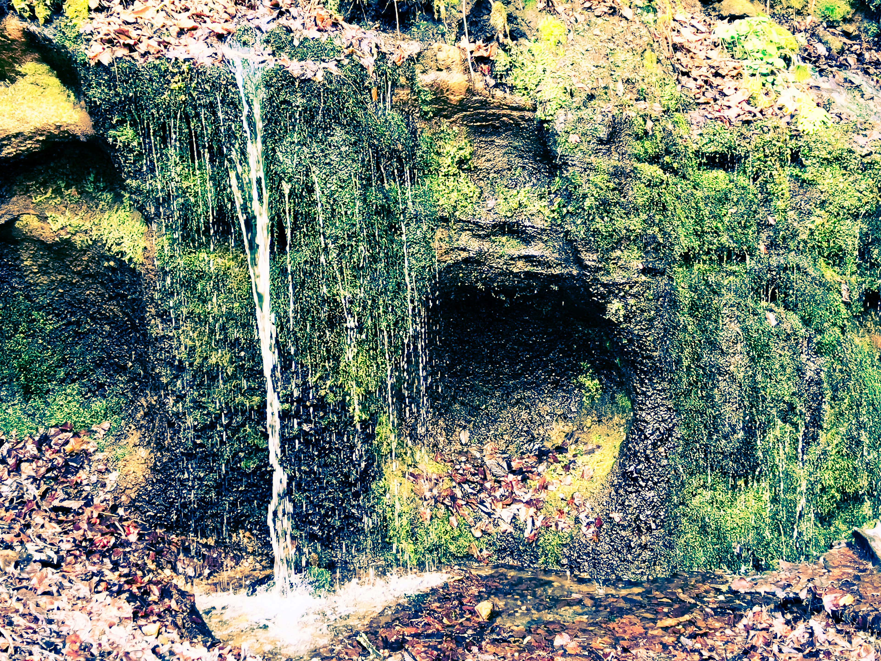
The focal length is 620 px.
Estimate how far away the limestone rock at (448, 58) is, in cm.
455.9
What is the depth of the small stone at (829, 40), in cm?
596.1
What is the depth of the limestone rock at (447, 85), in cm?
457.0
